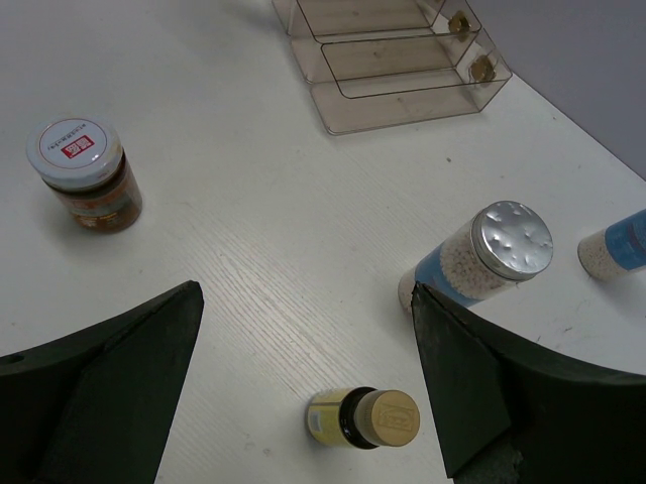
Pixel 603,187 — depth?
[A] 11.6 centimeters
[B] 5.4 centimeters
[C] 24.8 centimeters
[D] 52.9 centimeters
[D] 52.9 centimeters
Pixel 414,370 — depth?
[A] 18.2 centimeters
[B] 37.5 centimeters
[B] 37.5 centimeters
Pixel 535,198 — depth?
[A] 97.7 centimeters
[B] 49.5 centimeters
[B] 49.5 centimeters
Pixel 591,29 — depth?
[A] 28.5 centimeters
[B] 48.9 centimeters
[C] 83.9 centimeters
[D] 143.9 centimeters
[B] 48.9 centimeters
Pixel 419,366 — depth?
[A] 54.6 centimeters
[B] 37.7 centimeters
[B] 37.7 centimeters
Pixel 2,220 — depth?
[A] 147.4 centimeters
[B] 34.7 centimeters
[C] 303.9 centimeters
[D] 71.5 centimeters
[B] 34.7 centimeters
